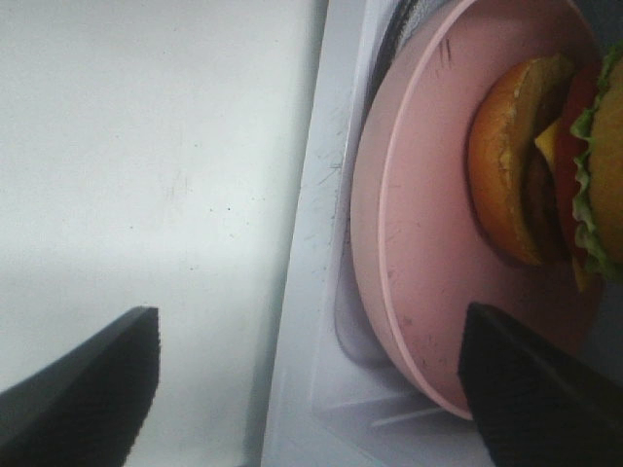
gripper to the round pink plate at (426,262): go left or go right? right
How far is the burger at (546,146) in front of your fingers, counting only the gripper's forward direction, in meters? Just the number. 0.103
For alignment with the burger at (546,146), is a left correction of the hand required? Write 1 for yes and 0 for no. 0
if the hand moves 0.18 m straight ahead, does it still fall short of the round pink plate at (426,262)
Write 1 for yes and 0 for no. 0
